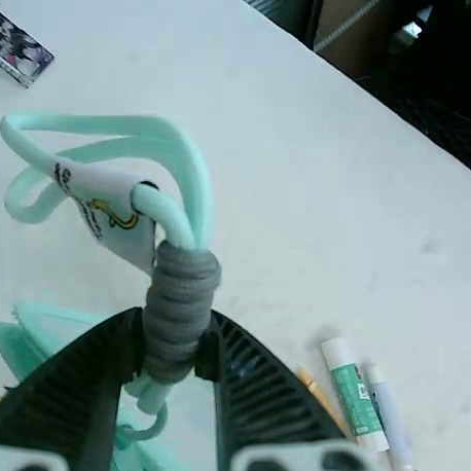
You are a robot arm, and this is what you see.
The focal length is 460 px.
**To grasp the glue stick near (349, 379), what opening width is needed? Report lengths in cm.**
About 2.1 centimetres.

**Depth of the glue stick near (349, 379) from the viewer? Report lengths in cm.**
The depth is 35.2 centimetres.

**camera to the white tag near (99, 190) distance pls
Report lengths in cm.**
Looks like 12.1 centimetres.

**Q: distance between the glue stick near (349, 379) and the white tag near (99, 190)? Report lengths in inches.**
approx 11.7 inches

